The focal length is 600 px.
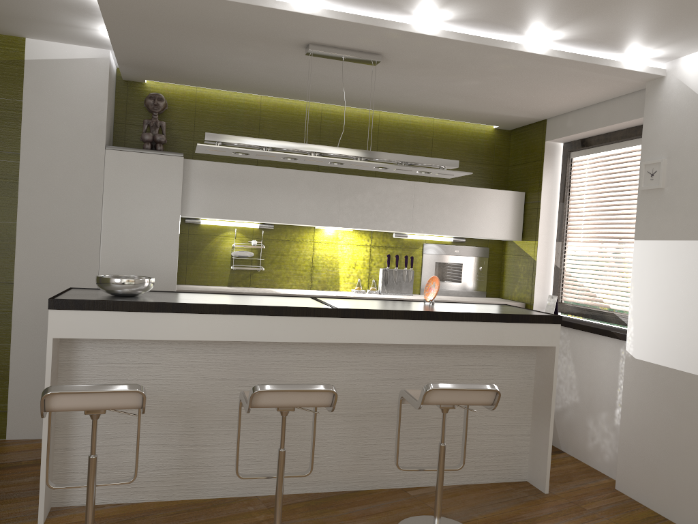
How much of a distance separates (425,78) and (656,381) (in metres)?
2.45

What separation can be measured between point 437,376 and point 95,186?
2.70 m

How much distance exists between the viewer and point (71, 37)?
13.2 feet

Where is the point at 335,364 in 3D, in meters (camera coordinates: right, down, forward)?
(-0.08, 0.61, 3.62)

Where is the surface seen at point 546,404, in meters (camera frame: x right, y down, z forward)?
(1.26, 0.91, 3.87)

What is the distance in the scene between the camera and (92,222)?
14.0 feet

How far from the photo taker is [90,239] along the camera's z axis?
4.27 metres

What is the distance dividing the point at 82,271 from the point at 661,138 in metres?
3.95

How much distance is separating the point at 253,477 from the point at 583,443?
8.73ft

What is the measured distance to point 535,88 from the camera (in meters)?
4.22

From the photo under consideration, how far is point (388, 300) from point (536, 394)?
1150mm

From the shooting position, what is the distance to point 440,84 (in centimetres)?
427

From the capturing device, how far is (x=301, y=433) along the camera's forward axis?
3580 millimetres

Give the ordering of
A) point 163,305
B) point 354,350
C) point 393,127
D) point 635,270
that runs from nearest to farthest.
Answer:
1. point 163,305
2. point 354,350
3. point 635,270
4. point 393,127

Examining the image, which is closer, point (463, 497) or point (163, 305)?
point (163, 305)

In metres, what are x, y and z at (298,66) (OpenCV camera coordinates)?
(-0.34, -1.31, 4.06)

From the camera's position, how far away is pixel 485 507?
141 inches

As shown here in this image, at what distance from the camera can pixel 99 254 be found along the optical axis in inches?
169

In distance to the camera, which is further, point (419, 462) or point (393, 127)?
point (393, 127)

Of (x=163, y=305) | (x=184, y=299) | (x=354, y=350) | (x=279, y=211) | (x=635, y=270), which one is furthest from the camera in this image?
(x=279, y=211)

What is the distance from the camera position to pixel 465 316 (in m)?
3.61

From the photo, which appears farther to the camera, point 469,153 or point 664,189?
point 469,153

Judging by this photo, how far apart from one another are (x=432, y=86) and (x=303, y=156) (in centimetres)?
137
